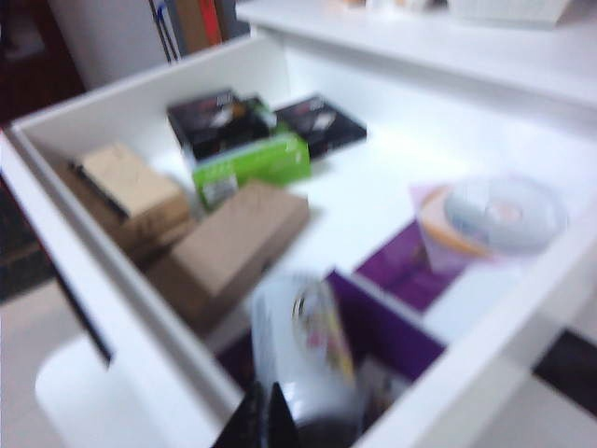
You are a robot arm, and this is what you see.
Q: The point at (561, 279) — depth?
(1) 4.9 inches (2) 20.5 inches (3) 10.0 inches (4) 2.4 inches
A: 3
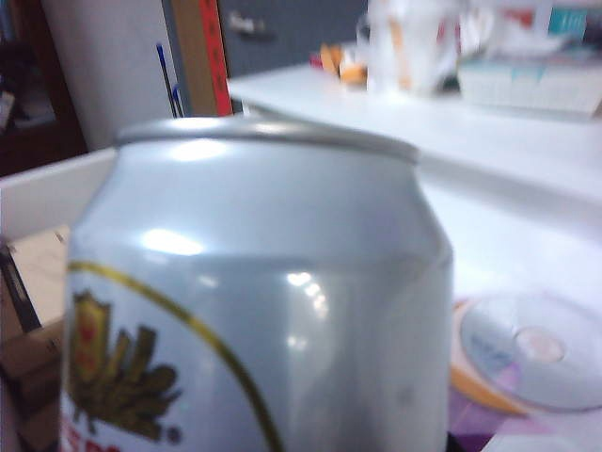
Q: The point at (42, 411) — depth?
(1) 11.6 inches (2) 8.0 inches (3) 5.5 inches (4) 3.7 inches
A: 1
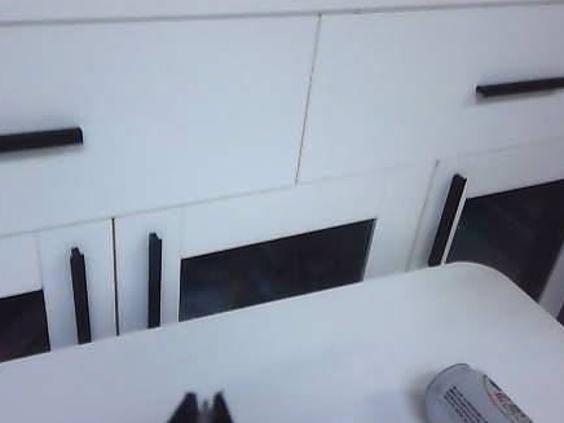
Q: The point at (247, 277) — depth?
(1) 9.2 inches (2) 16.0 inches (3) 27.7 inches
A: 3
